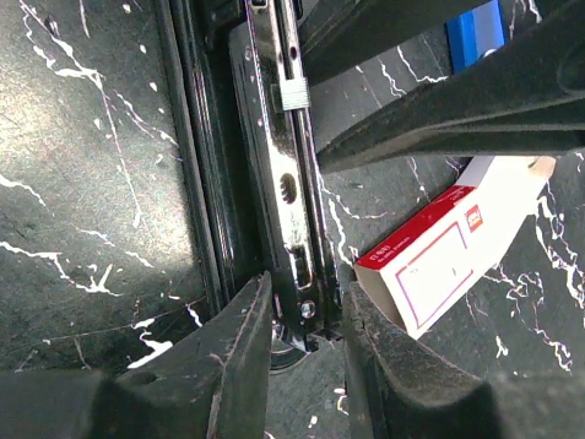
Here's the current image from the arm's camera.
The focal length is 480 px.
real distance the point at (389, 167) to the point at (450, 128) (cm): 8
the point at (575, 167) camera range (cm): 29
the point at (196, 303) distance from viewpoint (cm): 15
